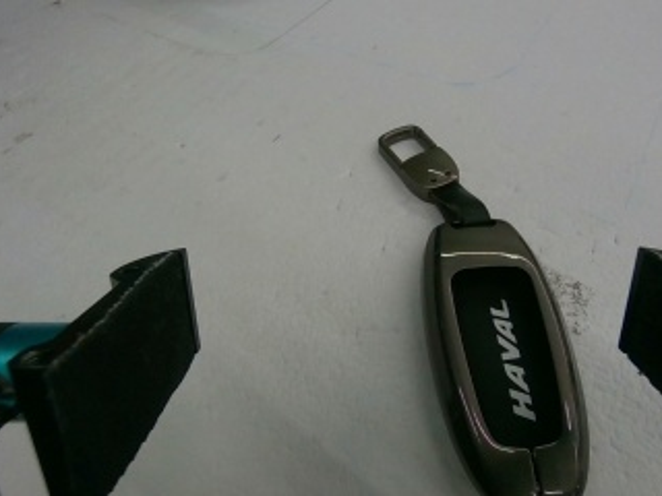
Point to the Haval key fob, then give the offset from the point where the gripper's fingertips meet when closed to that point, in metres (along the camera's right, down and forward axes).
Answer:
(507, 362), offset (0.035, 0.027, 0.015)

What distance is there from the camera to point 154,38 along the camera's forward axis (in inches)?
10.86

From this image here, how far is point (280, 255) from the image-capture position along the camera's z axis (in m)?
0.172

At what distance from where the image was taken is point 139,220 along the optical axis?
7.46 inches

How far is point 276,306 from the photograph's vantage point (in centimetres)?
15.9

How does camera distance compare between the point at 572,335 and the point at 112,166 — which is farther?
the point at 112,166

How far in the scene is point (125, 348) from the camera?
7.1 cm

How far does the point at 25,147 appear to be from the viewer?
0.735 ft

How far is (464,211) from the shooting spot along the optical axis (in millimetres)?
157

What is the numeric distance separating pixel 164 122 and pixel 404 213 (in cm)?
13.0

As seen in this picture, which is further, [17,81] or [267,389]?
[17,81]

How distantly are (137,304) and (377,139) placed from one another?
0.152 meters

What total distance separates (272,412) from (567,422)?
83 mm

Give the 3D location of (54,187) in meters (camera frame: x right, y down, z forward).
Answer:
(-0.122, -0.027, 0.206)

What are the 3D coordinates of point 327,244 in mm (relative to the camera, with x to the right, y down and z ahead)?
(-1, -1, 173)

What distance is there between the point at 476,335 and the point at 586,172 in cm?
10.0

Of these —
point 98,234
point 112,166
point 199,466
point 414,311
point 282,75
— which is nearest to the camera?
point 199,466

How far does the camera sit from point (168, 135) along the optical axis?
22.0 centimetres
